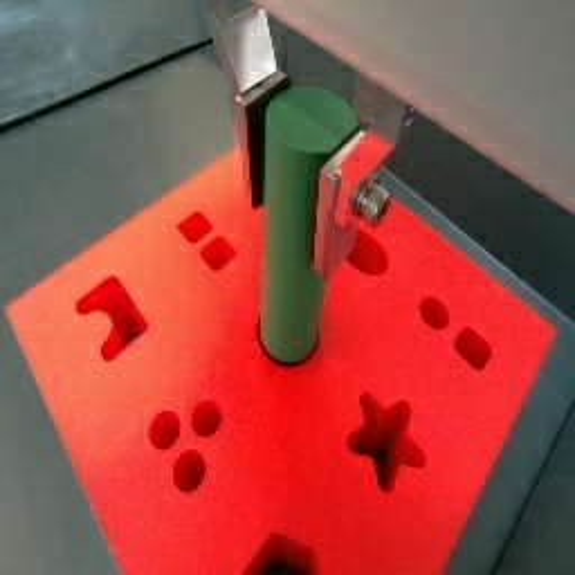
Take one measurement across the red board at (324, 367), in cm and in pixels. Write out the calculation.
Real size ≈ 23.4 cm
Opposite edges: (102, 520), (475, 265)
Size in the image = sqrt((475 - 102)^2 + (520 - 265)^2) = 452 px
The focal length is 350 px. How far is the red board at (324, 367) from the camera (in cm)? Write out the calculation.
Distance = focal length * real size / size in the image = 350 * 23.4 / 452 = 18.1 cm
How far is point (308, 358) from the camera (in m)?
0.190
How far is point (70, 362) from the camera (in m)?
0.185
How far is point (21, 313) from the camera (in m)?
0.199
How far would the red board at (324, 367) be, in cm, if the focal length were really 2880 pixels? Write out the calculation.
Distance = focal length * real size / size in the image = 2880 * 23.4 / 452 = 149.1 cm
